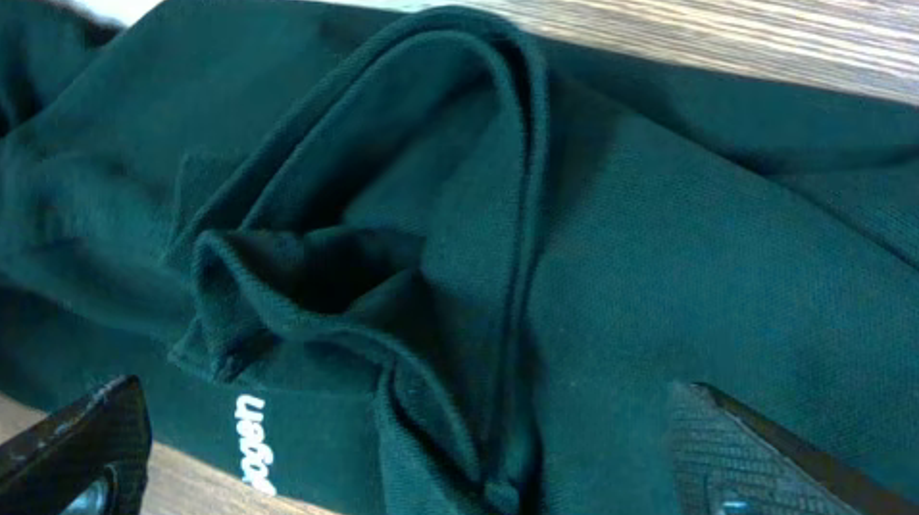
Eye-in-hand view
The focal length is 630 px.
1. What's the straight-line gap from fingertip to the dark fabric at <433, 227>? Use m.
0.070
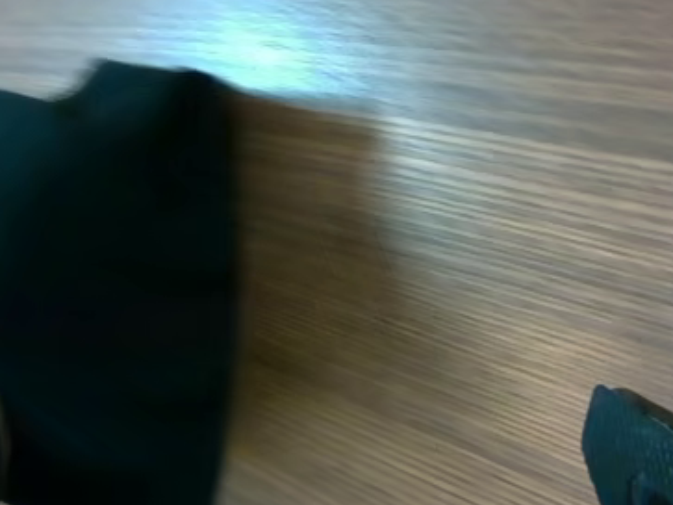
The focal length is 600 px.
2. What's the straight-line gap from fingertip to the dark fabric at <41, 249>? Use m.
0.119
